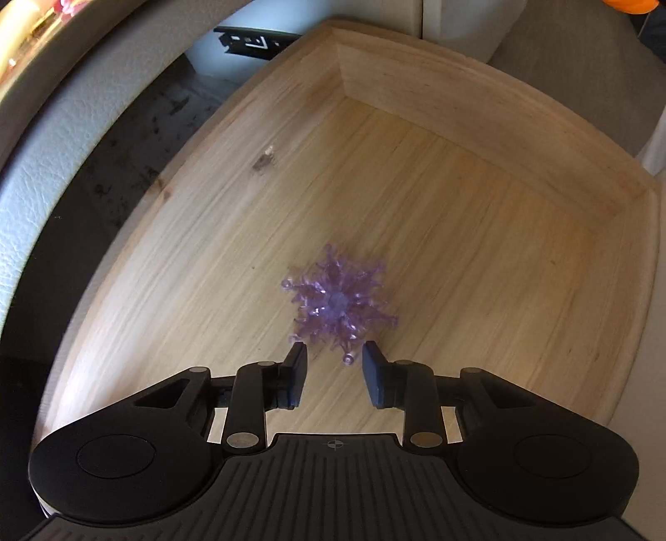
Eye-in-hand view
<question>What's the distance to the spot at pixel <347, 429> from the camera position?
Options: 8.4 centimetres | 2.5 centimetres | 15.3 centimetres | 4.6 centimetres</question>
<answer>15.3 centimetres</answer>
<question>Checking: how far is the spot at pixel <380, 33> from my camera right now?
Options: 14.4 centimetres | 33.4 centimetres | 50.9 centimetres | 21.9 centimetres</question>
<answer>14.4 centimetres</answer>
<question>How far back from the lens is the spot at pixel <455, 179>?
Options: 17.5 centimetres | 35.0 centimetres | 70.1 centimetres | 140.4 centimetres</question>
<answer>17.5 centimetres</answer>
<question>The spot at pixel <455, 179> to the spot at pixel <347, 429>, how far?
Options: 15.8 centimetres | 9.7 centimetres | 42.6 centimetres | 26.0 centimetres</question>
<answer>15.8 centimetres</answer>
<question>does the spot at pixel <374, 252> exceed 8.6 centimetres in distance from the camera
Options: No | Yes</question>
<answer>Yes</answer>
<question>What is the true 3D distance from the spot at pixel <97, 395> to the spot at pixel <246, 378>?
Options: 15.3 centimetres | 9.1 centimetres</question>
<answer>15.3 centimetres</answer>
